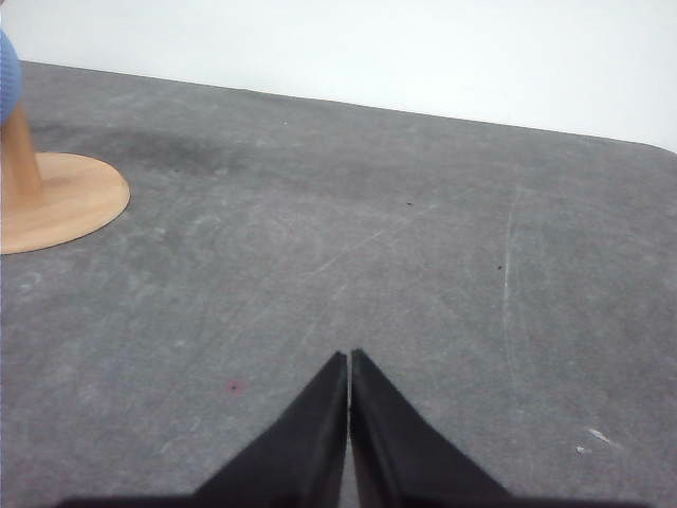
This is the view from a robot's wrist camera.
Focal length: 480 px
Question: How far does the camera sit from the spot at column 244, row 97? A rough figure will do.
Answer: Estimated at 67 centimeters.

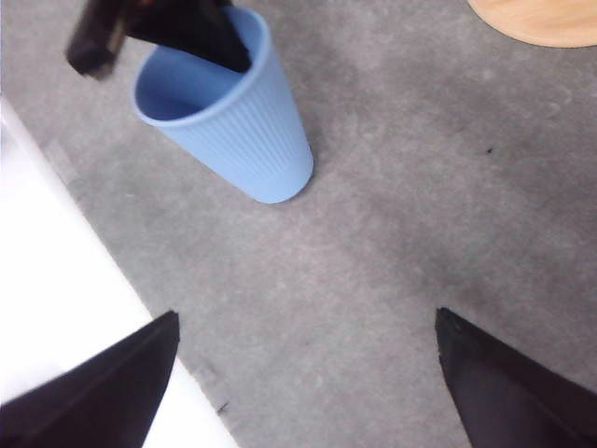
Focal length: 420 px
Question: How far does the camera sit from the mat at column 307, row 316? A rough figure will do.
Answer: Estimated at 29 centimeters.

